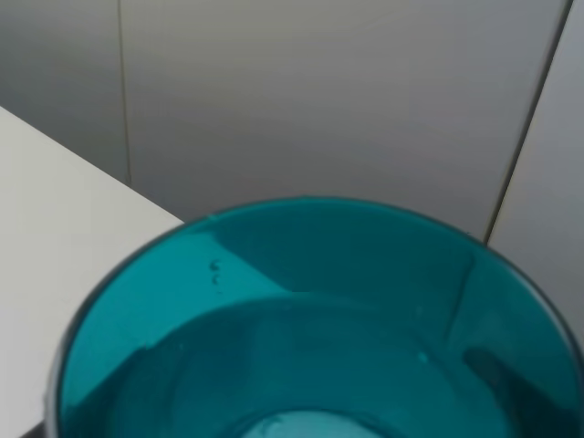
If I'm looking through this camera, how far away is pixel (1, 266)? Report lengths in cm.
That's 33 cm.
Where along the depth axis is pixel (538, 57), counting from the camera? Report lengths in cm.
It's roughly 33 cm from the lens.
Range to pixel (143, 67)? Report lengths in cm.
Pixel (143, 67) sits about 51 cm away.
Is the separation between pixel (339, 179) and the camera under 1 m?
Yep
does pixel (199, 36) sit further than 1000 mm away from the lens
Nope
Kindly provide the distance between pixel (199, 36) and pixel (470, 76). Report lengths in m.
Straight line: 0.22 m.
